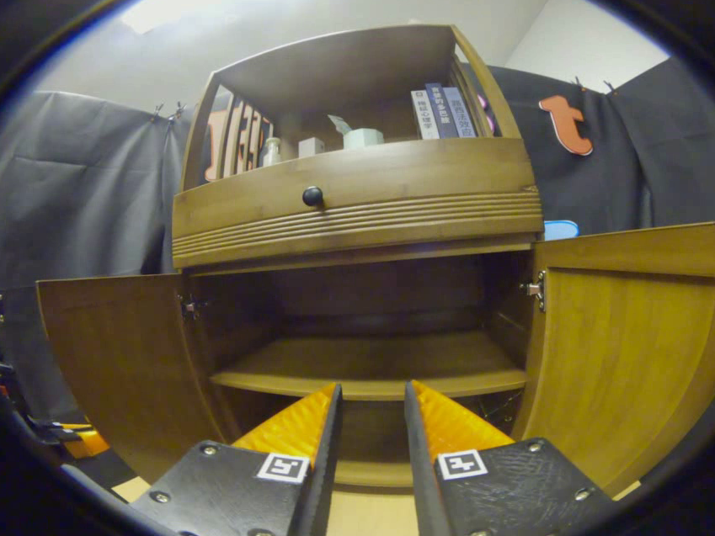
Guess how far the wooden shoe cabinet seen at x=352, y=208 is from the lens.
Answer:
It's about 0.350m away.
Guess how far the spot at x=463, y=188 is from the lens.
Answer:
It's about 0.320m away.
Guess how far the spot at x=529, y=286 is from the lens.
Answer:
It's about 0.315m away.
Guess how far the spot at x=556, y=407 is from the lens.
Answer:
It's about 0.221m away.
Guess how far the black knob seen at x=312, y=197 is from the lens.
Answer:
It's about 0.341m away.
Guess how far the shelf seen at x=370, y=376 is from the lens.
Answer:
It's about 0.460m away.
